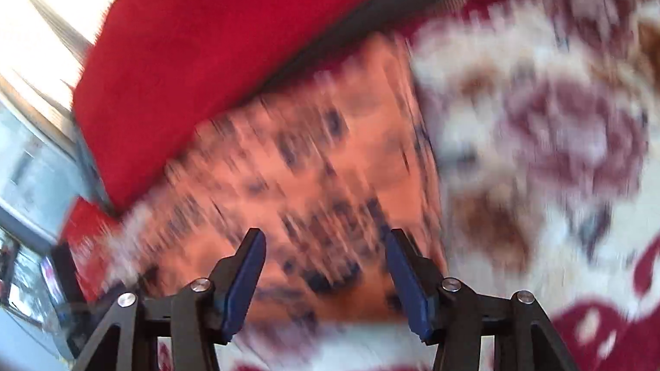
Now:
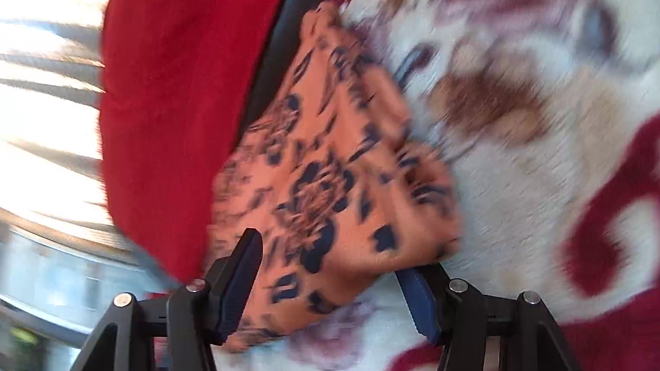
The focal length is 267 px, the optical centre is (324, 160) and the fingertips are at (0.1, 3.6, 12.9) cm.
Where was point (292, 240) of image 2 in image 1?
[299, 254]
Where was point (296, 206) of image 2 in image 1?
[311, 225]
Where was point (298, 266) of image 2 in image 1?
[300, 280]
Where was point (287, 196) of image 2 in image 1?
[303, 209]
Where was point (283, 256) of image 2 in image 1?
[283, 264]
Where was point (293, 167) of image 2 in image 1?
[315, 183]
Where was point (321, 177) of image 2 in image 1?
[351, 217]
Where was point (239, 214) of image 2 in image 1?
[226, 186]
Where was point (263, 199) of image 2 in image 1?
[265, 191]
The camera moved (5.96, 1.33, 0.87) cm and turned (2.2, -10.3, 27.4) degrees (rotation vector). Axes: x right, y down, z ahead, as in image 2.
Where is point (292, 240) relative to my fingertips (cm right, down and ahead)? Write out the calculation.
In image 1: (299, 254)
Lens distortion: small
Corrected for the turn = (299, 254) rotated by (-2.2, 10.3, -27.4) degrees = (395, 256)
Disparity in x = 395 − 292 = 103 px
Pixels from centre = 395 − 324 = 71 px
Depth = (focal length × move right − pixels from centre × move ahead) / disparity = (267 × 5.96 − 71 × 0.87) / 103 = (1591.32 − 61.77) / 103 = 1529.55 / 103 = 14.8 cm
Right of the camera = (x − centre x) × depth / focal length = (292 − 324) × 14.8 / 267 = -1.8 cm
Down from the camera = (y − centre y) × depth / focal length = (240 − 160) × 14.8 / 267 = 4.4 cm
From the fingertips = (right, down, depth) − fingertips = (-1.8, 4.4, 14.8) − (0.1, 3.6, 12.9) = (-1.9, 0.8, 1.9) cm
Between the fingers? no
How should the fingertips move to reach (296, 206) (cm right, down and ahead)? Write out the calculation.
In image 1: (311, 225)
Lens distortion: small
Corrected for the turn = (311, 225) rotated by (-2.2, 10.3, -27.4) degrees = (392, 224)
Disparity in x = 392 − 296 = 96 px
Pixels from centre = 392 − 324 = 68 px
Depth = (focal length × move right − pixels from centre × move ahead) / disparity = (267 × 5.96 − 68 × 0.87) / 96 = (1591.32 − 59.16) / 96 = 1532.16 / 96 = 16.0 cm
Right of the camera = (x − centre x) × depth / focal length = (296 − 324) × 16.0 / 267 = -1.7 cm
Down from the camera = (y − centre y) × depth / focal length = (206 − 160) × 16.0 / 267 = 2.8 cm
From the fingertips = (right, down, depth) − fingertips = (-1.7, 2.8, 16.0) − (0.1, 3.6, 12.9) = (-1.8, -0.8, 3.1) cm
Between the fingers? no
